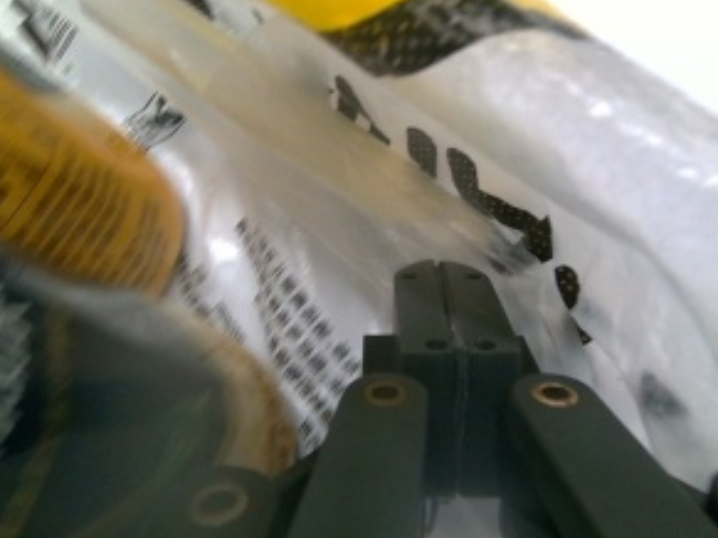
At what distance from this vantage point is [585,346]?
0.128m

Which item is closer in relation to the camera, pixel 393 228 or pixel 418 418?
pixel 418 418

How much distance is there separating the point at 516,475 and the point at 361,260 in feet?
0.270

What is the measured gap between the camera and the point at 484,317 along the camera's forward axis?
0.285 ft

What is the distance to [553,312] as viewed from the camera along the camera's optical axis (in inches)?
5.21

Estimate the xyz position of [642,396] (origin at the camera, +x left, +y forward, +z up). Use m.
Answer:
(-0.069, 0.126, -0.031)

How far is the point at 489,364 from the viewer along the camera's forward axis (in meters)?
0.078

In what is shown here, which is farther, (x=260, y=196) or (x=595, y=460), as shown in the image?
(x=260, y=196)

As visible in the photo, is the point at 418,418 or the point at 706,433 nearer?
the point at 418,418

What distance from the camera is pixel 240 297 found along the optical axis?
0.144 m

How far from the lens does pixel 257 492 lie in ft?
0.186

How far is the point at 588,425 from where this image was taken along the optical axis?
0.062m

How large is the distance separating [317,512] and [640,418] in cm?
10.4

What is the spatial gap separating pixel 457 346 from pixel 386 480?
2.9 centimetres

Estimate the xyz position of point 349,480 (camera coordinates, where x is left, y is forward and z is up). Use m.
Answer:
(0.001, 0.056, -0.022)

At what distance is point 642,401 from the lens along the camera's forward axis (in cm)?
12.6

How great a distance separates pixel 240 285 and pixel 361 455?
94mm

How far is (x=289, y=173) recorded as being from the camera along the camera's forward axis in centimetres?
15.6

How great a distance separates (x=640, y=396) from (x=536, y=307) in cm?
3.3

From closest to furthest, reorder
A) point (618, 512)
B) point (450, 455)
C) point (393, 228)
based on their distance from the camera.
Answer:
point (618, 512) → point (450, 455) → point (393, 228)

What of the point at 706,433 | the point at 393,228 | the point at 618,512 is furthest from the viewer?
the point at 393,228

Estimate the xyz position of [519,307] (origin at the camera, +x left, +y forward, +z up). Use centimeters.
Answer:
(-4.1, 13.3, -1.0)
